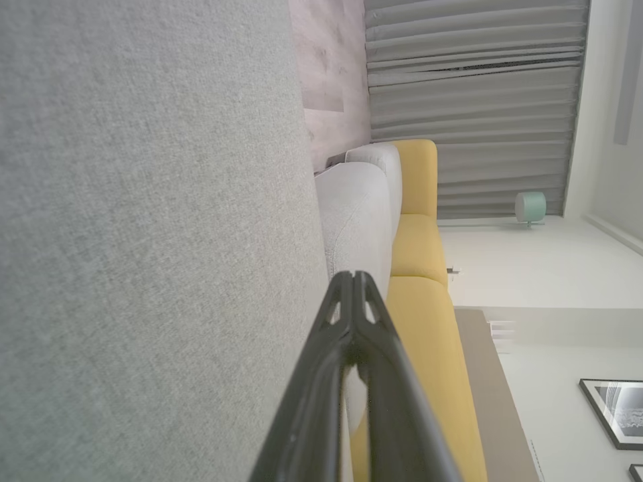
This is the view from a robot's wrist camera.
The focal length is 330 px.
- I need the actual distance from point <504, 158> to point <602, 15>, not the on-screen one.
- 142.7 cm.
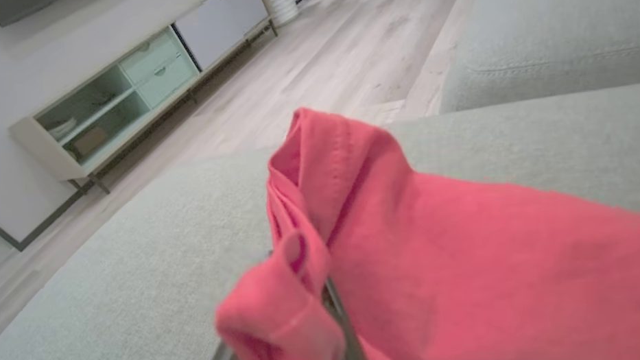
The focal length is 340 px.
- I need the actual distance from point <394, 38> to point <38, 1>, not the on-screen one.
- 179.9 cm.
